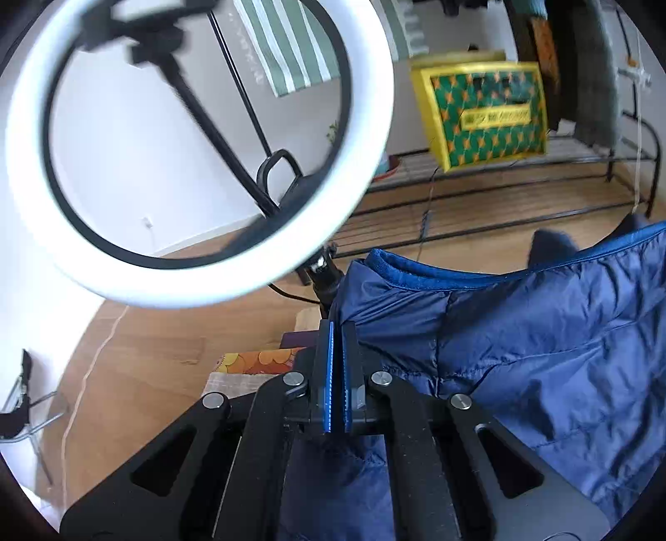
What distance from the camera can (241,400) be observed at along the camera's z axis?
2.76 inches

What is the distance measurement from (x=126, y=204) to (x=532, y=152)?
2.074 meters

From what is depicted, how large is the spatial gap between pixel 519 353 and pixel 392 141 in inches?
34.08

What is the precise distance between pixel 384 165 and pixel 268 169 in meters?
0.310

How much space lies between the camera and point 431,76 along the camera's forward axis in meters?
0.417

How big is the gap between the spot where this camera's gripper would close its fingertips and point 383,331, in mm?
33

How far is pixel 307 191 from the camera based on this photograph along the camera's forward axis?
0.500 feet

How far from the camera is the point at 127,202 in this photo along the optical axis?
1.257 metres

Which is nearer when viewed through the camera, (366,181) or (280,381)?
(280,381)

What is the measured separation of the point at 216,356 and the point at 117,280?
70.3 cm

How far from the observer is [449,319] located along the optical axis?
142 millimetres

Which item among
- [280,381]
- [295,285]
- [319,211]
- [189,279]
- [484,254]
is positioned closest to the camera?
[280,381]

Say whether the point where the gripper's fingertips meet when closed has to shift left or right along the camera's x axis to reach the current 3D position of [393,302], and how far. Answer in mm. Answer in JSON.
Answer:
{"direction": "right", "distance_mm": 38}

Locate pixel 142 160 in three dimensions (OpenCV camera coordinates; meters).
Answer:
(-1.083, -0.577, 1.066)

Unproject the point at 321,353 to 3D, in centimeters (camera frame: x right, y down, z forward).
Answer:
(-0.5, 3.5, 9.2)

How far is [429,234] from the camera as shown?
2.461 ft

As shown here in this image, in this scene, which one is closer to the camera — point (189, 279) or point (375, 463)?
point (375, 463)

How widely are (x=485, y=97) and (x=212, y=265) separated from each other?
62.6cm

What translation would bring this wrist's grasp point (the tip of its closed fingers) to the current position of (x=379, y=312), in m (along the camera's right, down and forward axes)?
(0.028, -0.004, 0.022)

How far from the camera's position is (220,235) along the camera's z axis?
135.8 cm

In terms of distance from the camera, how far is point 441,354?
0.417ft

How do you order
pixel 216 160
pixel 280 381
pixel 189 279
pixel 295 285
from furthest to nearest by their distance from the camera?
pixel 216 160 → pixel 295 285 → pixel 189 279 → pixel 280 381

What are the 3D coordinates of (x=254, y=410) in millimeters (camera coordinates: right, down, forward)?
(-22, 42, 61)

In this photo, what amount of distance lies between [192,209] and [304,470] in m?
1.468

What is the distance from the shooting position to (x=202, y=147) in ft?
3.355

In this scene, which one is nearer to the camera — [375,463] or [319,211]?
[375,463]

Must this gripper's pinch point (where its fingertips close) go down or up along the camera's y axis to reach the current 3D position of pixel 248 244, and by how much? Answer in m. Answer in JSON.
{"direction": "up", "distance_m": 0.045}
